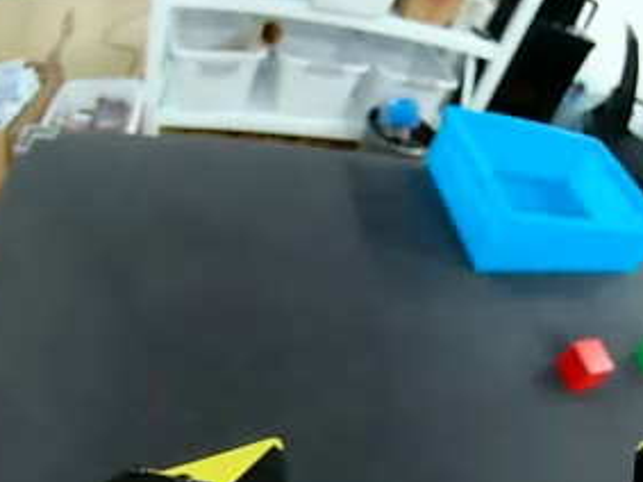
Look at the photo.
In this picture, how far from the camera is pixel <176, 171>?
About 401 mm.
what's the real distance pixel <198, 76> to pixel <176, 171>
About 1167 mm.
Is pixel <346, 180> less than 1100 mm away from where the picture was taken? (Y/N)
Y.
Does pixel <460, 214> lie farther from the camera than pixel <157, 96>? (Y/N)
N.
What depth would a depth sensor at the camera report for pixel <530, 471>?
About 271 mm.
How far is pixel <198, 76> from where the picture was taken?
About 1437 mm.
